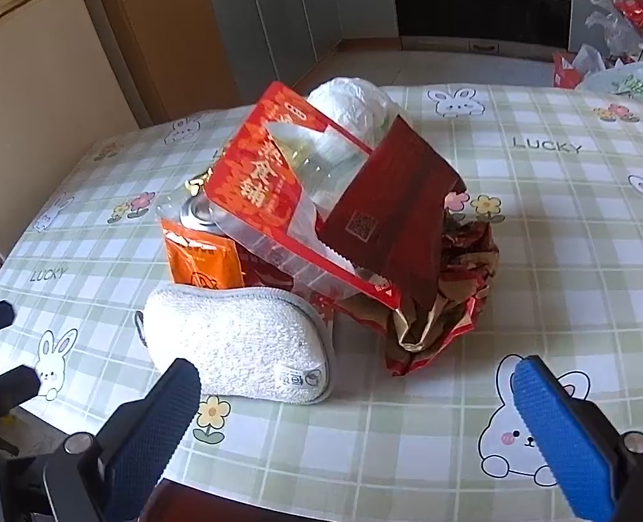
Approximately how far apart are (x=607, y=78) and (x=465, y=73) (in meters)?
0.76

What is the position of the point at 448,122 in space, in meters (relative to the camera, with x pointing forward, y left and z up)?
(0.475, -0.166, 0.184)

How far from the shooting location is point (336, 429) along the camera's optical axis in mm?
259

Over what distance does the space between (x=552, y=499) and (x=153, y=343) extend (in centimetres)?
30.9

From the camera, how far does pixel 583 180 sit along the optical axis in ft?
1.17

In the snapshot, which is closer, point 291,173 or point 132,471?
point 132,471

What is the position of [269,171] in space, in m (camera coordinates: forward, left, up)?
(0.227, 0.031, 0.053)

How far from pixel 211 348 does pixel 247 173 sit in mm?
124

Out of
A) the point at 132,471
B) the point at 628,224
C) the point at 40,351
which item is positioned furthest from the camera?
the point at 40,351

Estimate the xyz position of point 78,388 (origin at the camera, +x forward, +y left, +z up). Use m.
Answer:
(0.328, 0.252, -0.130)

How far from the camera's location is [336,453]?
0.811 ft

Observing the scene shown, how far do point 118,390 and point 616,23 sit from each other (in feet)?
5.65

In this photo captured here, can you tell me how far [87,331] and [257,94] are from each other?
1.22 meters

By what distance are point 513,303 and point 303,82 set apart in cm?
165.1

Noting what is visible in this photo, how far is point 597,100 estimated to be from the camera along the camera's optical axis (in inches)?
18.09

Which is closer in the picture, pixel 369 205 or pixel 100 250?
pixel 369 205

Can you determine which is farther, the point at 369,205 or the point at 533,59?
the point at 533,59

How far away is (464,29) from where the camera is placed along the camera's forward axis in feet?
5.41

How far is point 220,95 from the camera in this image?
1.05 m

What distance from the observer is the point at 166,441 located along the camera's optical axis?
9.1cm

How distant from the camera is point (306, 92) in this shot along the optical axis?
5.235ft

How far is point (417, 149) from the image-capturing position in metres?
0.29

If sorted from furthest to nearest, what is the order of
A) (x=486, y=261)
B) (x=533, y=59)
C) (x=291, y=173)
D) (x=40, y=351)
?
(x=533, y=59) → (x=40, y=351) → (x=486, y=261) → (x=291, y=173)
